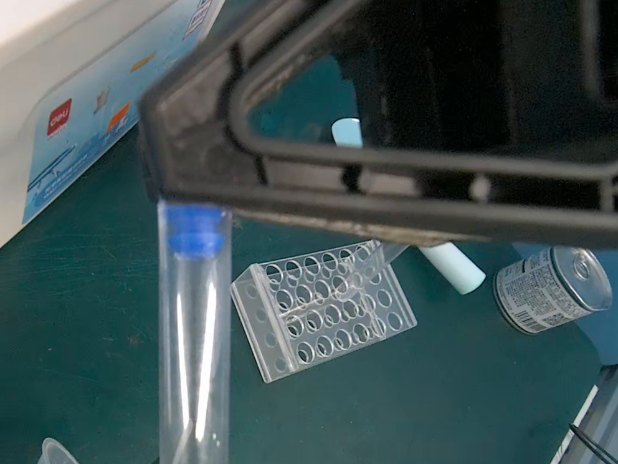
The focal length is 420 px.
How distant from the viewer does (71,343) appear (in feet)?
0.73

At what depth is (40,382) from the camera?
20.1 cm

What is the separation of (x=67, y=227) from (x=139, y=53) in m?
0.11

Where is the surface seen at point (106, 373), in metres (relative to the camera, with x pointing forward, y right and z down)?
(0.227, -0.122, 0.079)

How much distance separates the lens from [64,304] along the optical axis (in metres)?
0.23

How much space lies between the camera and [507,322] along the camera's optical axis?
50.0cm

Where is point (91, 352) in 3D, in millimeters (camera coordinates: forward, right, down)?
(227, -131, 67)

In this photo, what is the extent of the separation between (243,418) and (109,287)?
0.404 ft

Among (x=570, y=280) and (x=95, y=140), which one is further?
(x=570, y=280)

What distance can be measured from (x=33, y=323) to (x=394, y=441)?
0.28m

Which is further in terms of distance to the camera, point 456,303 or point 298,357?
point 456,303

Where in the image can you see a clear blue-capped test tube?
(192, 388)

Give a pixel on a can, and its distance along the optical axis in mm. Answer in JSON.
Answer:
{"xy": [551, 289], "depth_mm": 465}

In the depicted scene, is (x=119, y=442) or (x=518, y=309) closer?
(x=119, y=442)

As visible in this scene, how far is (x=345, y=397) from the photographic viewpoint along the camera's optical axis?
0.33 metres

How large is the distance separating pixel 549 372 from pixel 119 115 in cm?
48.4

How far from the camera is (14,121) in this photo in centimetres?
13.8

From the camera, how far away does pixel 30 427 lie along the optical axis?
18.8 centimetres

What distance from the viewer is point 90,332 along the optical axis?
231 millimetres
